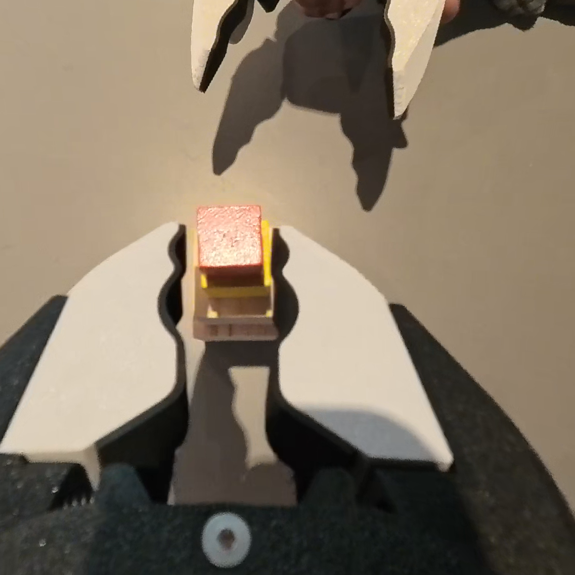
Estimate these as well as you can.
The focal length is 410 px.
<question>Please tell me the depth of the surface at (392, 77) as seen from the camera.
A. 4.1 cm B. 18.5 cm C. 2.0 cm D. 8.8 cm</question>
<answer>B.</answer>
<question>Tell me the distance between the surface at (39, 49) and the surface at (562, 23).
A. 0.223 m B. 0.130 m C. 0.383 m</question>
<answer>C.</answer>
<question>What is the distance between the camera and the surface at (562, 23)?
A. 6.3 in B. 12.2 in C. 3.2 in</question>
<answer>B.</answer>
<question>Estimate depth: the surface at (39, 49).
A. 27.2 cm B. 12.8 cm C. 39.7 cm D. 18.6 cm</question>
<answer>A.</answer>
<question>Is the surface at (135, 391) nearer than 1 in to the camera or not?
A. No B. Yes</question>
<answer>A.</answer>
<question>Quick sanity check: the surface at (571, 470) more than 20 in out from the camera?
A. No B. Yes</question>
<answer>A.</answer>
